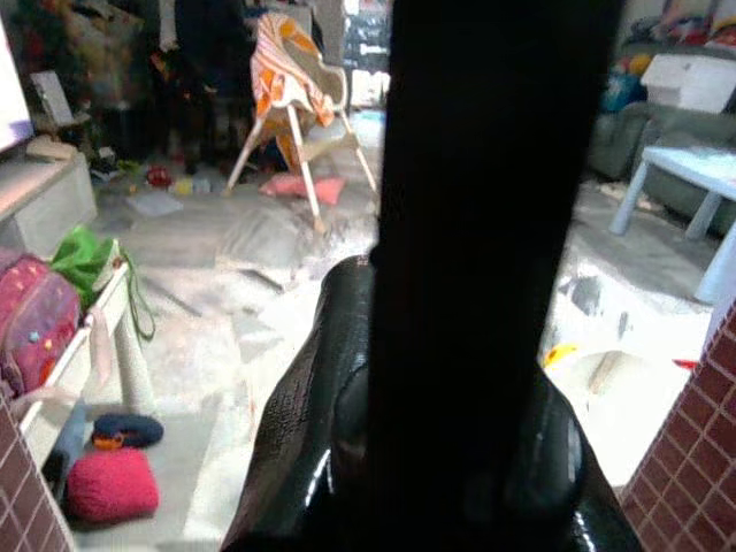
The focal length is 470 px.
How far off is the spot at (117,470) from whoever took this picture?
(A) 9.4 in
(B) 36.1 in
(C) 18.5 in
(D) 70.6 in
(B) 36.1 in
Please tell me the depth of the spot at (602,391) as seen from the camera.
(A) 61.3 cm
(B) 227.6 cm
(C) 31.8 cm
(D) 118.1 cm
(D) 118.1 cm
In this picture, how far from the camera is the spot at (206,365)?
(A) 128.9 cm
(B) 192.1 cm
(A) 128.9 cm
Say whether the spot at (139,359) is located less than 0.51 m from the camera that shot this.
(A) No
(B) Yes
(A) No
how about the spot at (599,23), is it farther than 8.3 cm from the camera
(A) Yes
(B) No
(B) No
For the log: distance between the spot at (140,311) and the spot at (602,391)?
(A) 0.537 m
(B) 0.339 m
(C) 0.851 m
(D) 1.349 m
(D) 1.349 m
